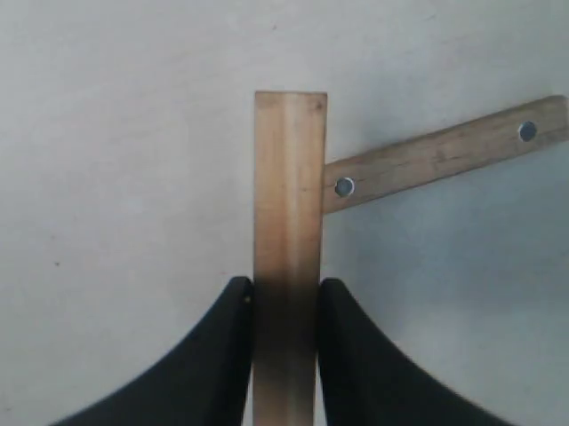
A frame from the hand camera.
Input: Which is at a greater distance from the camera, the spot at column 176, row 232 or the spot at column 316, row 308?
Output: Farther: the spot at column 176, row 232
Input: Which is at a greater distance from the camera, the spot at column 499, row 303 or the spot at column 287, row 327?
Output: Farther: the spot at column 499, row 303
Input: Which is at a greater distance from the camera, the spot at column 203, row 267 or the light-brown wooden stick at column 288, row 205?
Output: Farther: the spot at column 203, row 267
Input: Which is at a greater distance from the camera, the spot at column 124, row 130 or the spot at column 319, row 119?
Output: Farther: the spot at column 124, row 130
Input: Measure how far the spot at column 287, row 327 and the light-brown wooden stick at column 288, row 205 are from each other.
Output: Around 1.1 in.
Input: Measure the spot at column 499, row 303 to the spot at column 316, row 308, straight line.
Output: Looks like 5.4 in.
